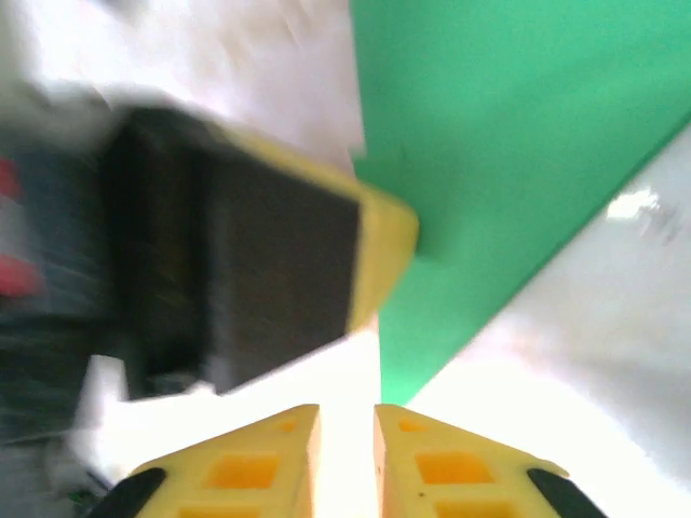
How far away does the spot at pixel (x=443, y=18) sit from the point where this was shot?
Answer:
approximately 12.2 centimetres
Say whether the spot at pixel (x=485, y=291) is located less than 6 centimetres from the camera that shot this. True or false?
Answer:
false
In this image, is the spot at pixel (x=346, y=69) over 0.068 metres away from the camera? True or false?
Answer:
true
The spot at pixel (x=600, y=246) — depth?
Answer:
approximately 10.3 centimetres
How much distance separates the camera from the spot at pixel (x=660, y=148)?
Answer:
approximately 9.4 centimetres
